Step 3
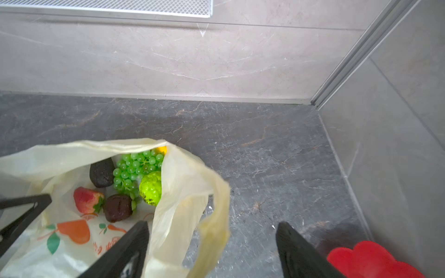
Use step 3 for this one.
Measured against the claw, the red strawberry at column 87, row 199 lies left.
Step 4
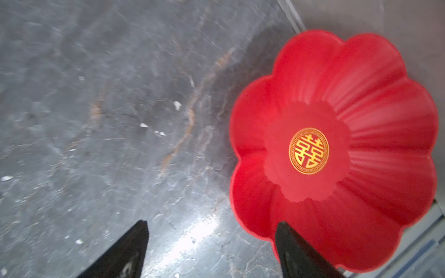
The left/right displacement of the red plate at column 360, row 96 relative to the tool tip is 194 mm right.
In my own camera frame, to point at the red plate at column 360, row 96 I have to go up.
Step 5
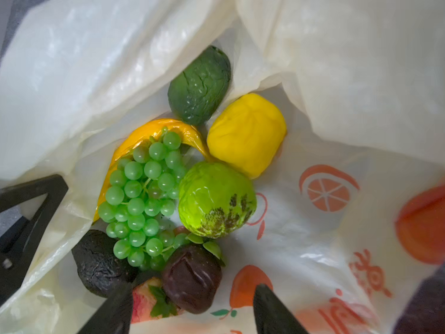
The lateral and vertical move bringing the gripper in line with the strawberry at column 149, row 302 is 40 mm left and 94 mm down.
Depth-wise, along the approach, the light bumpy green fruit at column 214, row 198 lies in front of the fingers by 76 mm.
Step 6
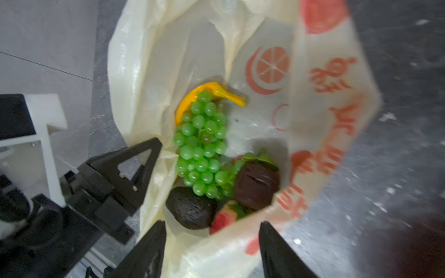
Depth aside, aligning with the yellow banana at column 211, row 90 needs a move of 1 mm right and 44 mm up.
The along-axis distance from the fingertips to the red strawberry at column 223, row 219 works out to 72 mm.
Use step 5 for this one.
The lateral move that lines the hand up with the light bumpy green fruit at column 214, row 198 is 18 mm right.
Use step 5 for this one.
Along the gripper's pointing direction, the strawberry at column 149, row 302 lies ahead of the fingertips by 57 mm.
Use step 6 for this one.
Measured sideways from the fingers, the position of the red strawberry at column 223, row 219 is 16 mm right.
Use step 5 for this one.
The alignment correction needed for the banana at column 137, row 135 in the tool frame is 60 mm left and 28 mm up.
